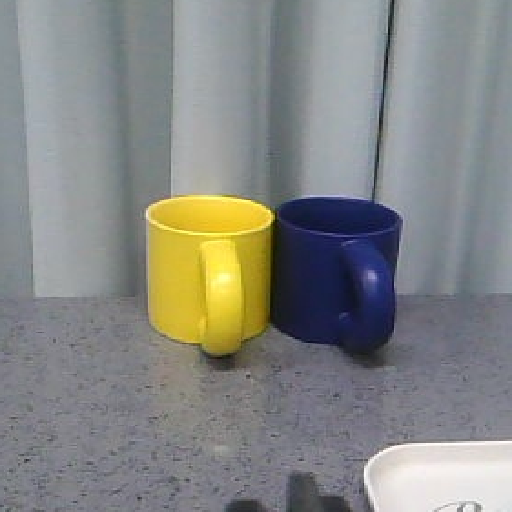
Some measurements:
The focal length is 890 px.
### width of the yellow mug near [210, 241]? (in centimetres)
8.3 centimetres

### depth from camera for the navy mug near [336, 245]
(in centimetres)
57.9 centimetres

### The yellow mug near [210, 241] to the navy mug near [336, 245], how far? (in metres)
0.081 metres

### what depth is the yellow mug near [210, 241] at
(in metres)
0.574 metres

